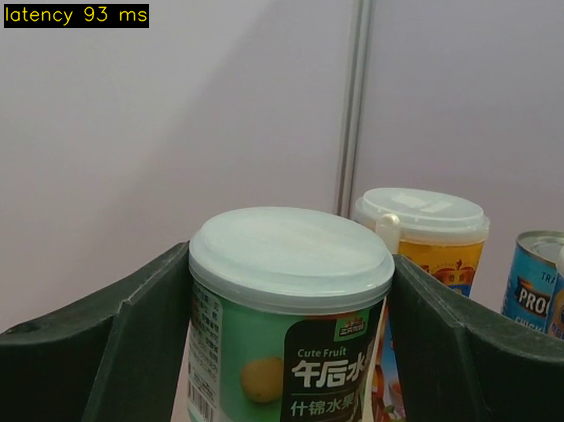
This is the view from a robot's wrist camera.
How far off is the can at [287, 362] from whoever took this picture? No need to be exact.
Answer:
12 centimeters
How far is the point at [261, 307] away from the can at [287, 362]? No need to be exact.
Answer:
2 centimeters
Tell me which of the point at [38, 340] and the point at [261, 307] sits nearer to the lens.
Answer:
The point at [38, 340]
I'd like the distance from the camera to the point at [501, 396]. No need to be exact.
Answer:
6 centimeters
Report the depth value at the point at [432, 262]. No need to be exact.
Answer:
19 centimeters
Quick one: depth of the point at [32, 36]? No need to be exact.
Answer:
37 centimeters
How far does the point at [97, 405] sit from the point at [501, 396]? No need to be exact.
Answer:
7 centimeters
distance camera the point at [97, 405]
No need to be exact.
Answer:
8 centimeters
